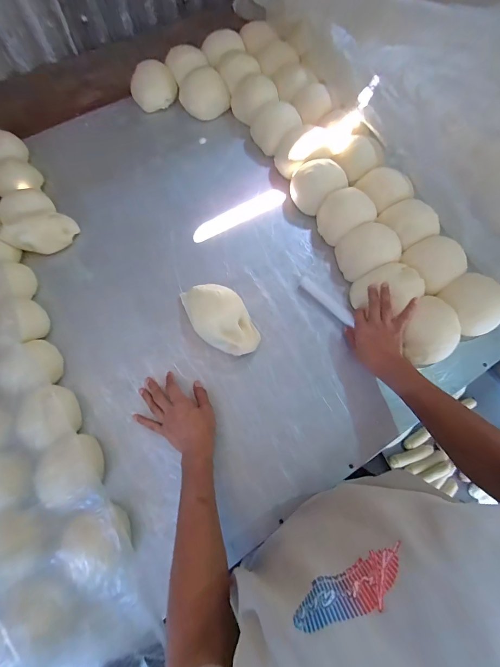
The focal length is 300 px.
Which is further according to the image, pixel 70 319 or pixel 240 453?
pixel 70 319

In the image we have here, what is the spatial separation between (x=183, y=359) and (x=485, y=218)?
66.6cm

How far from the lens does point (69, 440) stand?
1.494 feet

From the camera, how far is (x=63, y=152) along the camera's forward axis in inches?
28.32

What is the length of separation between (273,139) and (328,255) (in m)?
0.323

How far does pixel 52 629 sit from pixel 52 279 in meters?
0.552

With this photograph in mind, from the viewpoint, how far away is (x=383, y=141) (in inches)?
25.08

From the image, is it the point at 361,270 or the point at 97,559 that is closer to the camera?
the point at 97,559

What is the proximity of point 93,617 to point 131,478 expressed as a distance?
0.167m

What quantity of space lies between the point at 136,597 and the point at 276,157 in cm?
85.2

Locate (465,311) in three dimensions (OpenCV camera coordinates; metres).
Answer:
(0.403, -0.041, 0.566)

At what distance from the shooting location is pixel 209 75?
2.525 feet

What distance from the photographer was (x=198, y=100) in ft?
2.475

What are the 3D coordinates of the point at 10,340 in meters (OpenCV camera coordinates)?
(-0.378, 0.012, 0.477)

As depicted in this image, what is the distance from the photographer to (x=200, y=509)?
39.5 cm

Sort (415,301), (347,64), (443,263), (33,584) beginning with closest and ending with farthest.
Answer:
(33,584) → (415,301) → (443,263) → (347,64)

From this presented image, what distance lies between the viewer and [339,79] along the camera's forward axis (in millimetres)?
728

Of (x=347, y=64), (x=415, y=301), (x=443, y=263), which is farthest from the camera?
(x=347, y=64)

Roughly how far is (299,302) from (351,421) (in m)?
0.241

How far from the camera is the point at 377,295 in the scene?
1.748 feet

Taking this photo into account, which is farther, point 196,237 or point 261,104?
point 261,104

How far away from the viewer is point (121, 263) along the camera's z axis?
0.636m

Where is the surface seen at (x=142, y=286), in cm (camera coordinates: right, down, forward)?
(-21.9, -9.7, 61.7)
